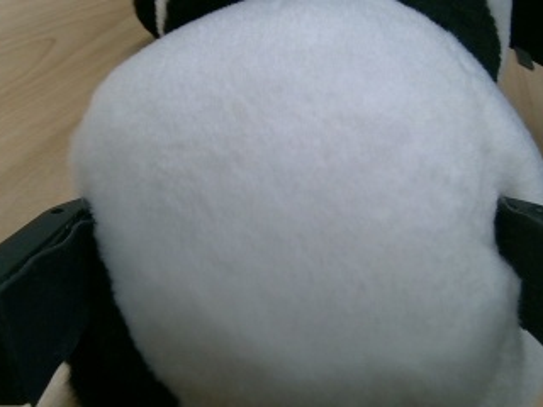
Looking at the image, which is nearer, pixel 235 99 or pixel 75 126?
pixel 235 99

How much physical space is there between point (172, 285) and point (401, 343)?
1.78 inches

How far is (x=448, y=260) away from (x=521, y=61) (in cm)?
49.5

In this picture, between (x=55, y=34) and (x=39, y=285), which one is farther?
(x=55, y=34)

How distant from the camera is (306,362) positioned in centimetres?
7.1

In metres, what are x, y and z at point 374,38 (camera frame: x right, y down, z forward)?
(0.022, -0.035, 0.080)

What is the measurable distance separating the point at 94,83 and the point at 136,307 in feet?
0.48

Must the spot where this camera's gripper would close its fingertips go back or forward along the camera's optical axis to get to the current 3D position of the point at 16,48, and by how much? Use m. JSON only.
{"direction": "forward", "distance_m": 0.065}

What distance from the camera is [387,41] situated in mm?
80

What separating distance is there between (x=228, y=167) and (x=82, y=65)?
0.527ft

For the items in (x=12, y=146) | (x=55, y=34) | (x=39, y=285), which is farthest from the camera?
(x=55, y=34)

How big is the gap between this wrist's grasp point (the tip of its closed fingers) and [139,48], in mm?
159

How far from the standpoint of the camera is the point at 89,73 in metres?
0.18

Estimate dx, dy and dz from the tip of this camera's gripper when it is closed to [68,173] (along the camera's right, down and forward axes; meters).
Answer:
(-0.089, -0.014, 0.037)

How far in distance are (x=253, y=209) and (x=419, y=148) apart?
35 mm

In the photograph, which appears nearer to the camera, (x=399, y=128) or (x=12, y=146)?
(x=399, y=128)

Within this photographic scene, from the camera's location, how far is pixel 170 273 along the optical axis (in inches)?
2.87

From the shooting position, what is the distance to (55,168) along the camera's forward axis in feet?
0.48

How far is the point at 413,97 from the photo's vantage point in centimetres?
7.7

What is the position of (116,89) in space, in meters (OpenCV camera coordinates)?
(-0.036, -0.027, 0.083)

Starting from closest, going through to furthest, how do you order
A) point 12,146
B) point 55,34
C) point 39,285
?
point 39,285 → point 12,146 → point 55,34

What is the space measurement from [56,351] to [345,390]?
55mm

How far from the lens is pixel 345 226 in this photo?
0.07m

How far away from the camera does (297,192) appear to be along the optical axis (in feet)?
0.23

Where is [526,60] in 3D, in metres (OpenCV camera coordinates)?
(0.308, -0.174, 0.458)

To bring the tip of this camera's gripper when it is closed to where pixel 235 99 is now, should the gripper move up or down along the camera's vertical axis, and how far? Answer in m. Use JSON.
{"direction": "up", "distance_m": 0.023}

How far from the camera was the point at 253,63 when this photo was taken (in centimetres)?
7.6
